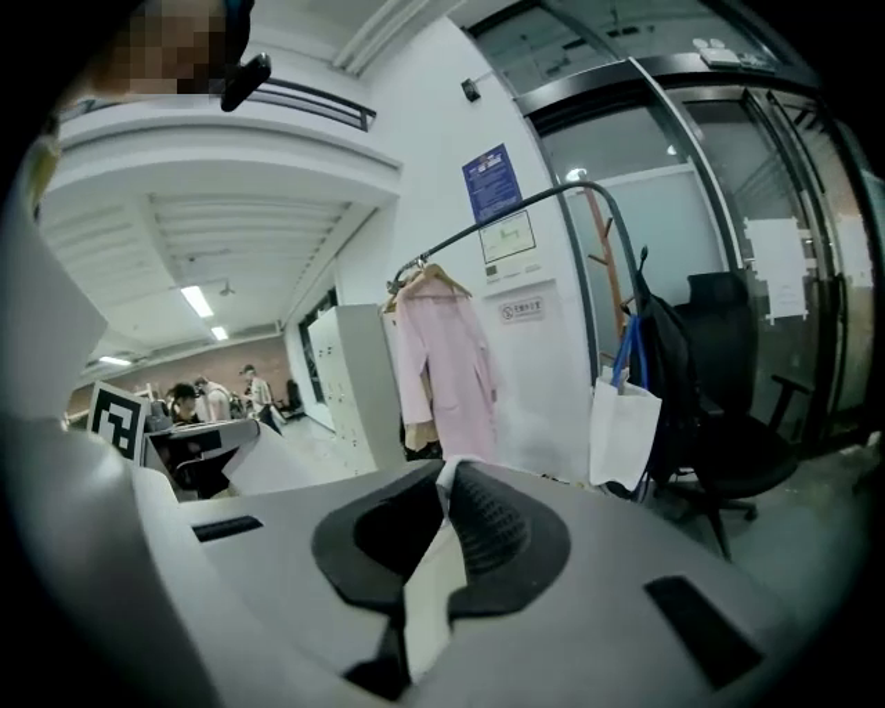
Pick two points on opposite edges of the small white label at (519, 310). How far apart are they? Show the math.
Actual size ≈ 25.2 cm
Endpoints: (499, 313), (544, 307)
Size in pixels = √((544 - 499)² + (313 - 307)²) = 45 px
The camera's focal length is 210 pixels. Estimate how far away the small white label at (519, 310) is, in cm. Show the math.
Depth = focal length × actual size / size in pixels = 210 × 25.2 / 45 = 117.6 cm
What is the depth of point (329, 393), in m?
1.979
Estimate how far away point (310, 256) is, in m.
2.459
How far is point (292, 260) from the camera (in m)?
2.365
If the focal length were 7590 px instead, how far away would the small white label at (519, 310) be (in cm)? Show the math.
Depth = focal length × actual size / size in pixels = 7590 × 25.2 / 45 = 4250.4 cm
